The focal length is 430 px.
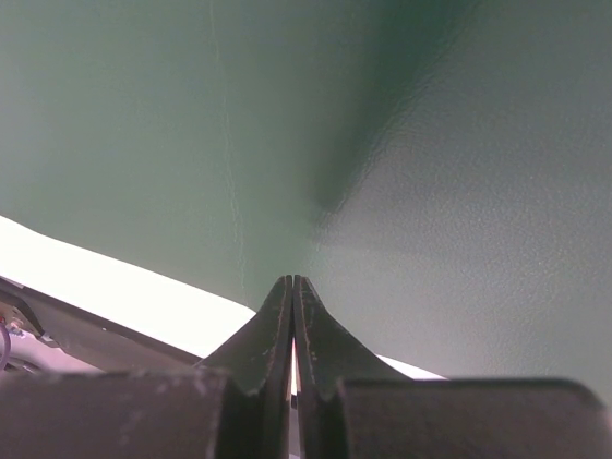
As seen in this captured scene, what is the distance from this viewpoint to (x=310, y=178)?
0.166 meters

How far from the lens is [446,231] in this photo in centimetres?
16.2

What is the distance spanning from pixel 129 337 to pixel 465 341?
0.282m

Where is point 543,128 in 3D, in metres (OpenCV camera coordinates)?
(0.069, -0.029, 0.124)

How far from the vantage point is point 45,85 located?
0.181 meters

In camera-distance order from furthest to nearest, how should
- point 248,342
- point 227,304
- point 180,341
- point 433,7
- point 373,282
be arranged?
point 180,341
point 227,304
point 373,282
point 433,7
point 248,342

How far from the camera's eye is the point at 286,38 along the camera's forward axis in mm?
131

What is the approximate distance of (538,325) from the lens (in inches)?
7.14

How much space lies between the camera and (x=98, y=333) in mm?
383

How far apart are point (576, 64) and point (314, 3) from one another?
71 millimetres

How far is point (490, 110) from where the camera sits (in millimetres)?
126

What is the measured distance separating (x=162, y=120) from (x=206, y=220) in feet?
0.181

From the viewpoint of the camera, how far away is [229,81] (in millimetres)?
149

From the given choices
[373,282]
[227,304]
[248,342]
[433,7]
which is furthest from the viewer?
[227,304]

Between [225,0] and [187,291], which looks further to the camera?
[187,291]

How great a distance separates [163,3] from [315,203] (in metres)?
0.089

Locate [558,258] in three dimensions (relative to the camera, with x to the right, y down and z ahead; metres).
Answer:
(0.091, 0.011, 0.154)

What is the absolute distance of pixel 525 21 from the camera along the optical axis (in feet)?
0.351

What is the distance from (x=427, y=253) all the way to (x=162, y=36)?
0.418 ft

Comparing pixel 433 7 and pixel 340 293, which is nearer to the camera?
pixel 433 7

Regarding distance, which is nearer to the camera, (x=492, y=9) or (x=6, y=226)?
(x=492, y=9)

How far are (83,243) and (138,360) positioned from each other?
6.80 inches

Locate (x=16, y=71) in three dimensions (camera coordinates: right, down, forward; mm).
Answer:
(-124, -68, 181)
